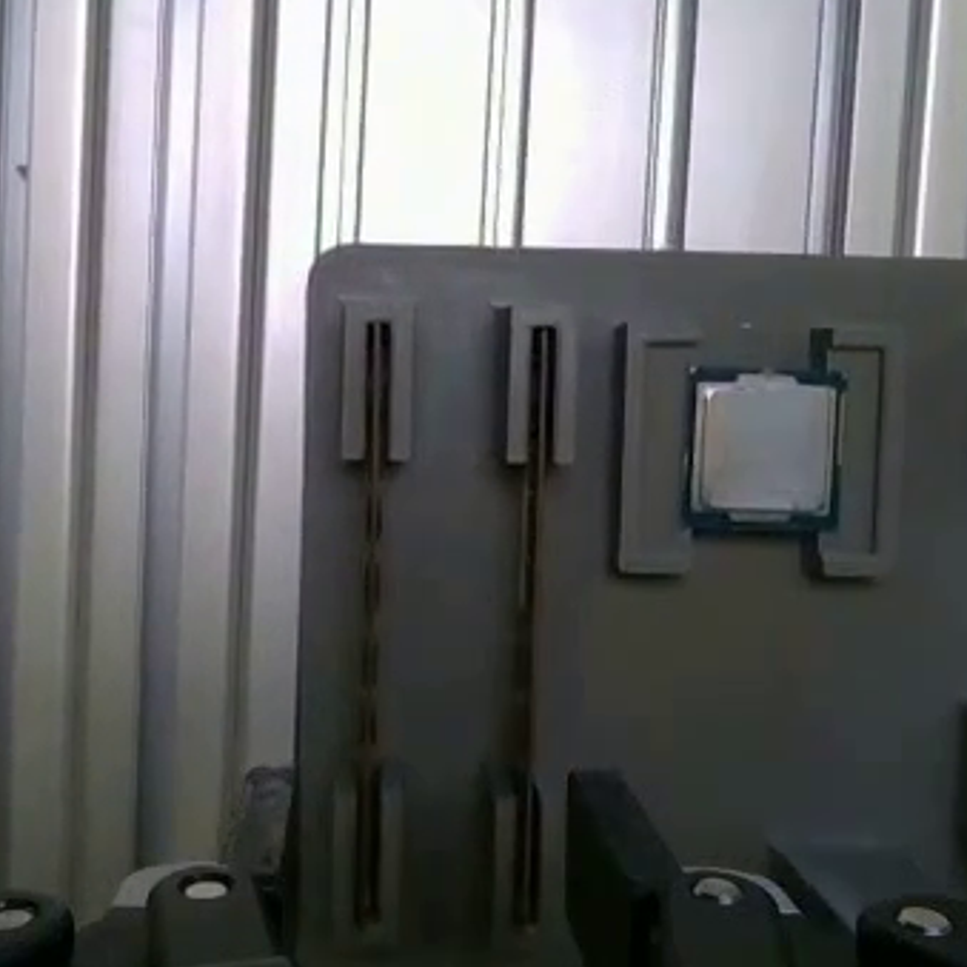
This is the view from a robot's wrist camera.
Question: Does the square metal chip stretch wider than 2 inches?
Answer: no

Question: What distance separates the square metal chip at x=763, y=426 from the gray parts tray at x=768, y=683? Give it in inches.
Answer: 2.5

